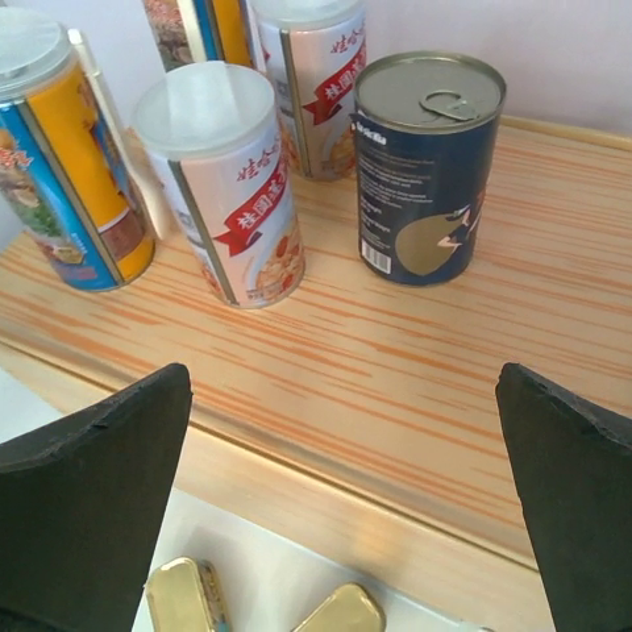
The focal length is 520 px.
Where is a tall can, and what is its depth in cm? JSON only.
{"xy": [206, 124], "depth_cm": 22.2}
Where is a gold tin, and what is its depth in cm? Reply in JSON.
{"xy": [184, 599], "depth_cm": 46.2}
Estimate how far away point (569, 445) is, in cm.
10.2
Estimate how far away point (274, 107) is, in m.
0.239
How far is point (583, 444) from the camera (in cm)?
9.6
